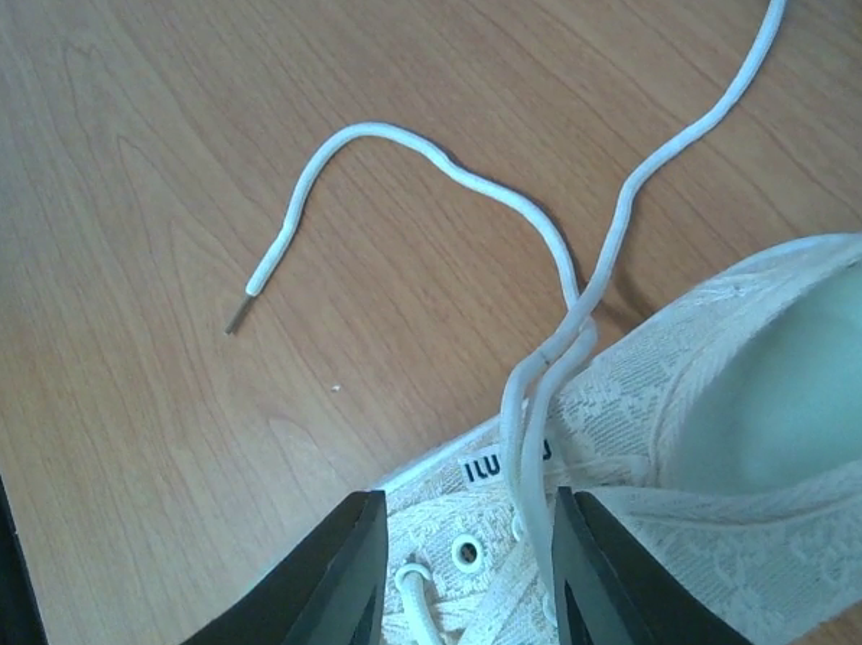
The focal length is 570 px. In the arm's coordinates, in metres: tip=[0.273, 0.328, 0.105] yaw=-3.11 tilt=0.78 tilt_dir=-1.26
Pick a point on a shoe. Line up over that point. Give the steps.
Shoe: at (745, 432)
Going straight down, the gripper lands at: (511, 512)
Gap right in the image ≈ 0.053 m
Gap up in the image ≈ 0.017 m
Image right, in the arm's axes = (cos(yaw), sin(yaw)) = (cos(-3.11), sin(-3.11)) = (-1.000, -0.032)
Image up, in the arm's axes = (-sin(yaw), cos(yaw)) = (0.032, -1.000)
Move = gap right · image right + gap up · image up = 0.053 · (-1.000, -0.032) + 0.017 · (0.032, -1.000) = (-0.052, -0.019) m
Goal = tip + move = (0.273, 0.328) + (-0.052, -0.019) = (0.221, 0.309) m
Length of the move = √((-0.052)² + (-0.019)²) = 0.055 m
Already lined up (within 0.02 m)? 0.055 ≥ 0.02, so no
